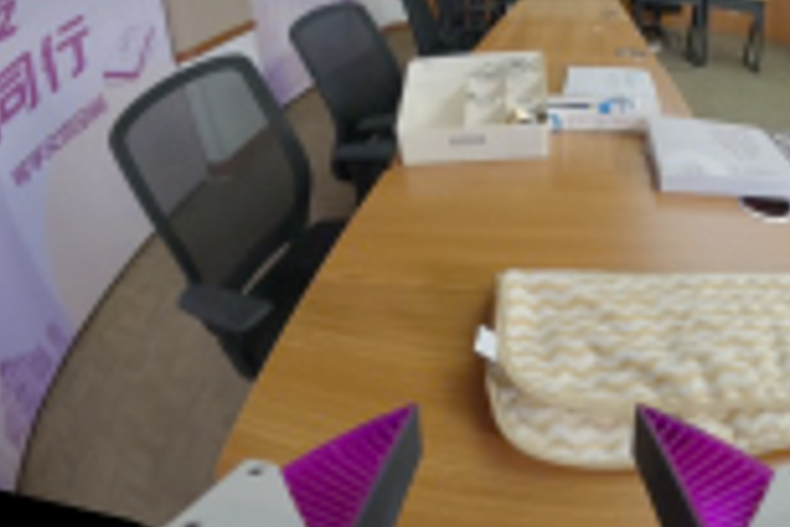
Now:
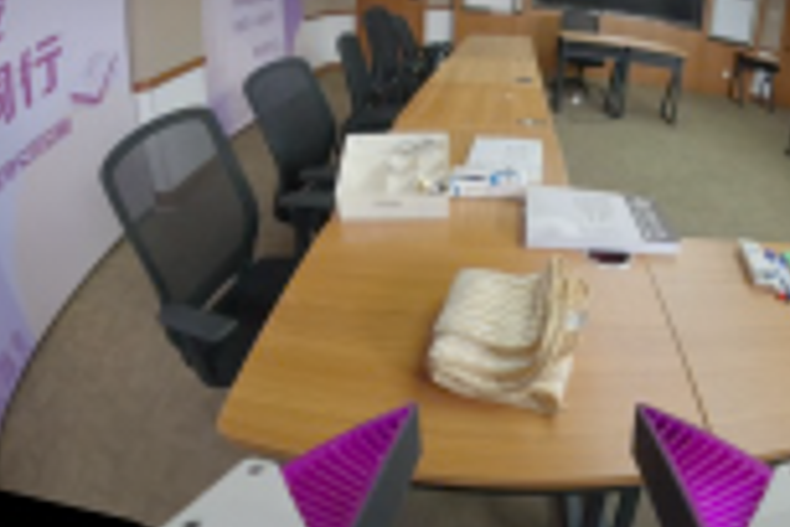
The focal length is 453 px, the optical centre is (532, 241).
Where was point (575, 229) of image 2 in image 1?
[722, 169]
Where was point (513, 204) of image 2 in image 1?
[632, 139]
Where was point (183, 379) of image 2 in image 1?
[233, 362]
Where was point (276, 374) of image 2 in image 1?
[303, 392]
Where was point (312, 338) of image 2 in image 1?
[360, 333]
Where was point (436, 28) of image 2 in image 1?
out of view
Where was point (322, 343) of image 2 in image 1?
[375, 341]
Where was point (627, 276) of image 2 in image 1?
out of view
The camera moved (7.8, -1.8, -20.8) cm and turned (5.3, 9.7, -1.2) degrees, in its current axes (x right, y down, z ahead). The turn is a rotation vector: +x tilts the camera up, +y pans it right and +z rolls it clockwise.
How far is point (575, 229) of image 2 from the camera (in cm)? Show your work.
Match in image 1: (722, 169)
Lens distortion: too large to triangulate
Estimated depth ≈ 80.2 cm
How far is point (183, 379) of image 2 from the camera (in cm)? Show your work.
Match in image 1: (233, 362)
Lens distortion: too large to triangulate
Estimated depth ≈ 120.4 cm
